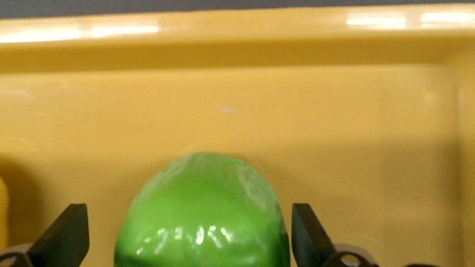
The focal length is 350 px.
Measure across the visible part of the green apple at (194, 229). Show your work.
Real size: about 6.4 cm
Edges: (120, 229), (286, 229)
Size in pixels = 286 - 120 = 166 px
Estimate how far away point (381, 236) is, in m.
0.18
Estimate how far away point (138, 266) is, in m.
0.12
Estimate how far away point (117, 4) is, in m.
0.19
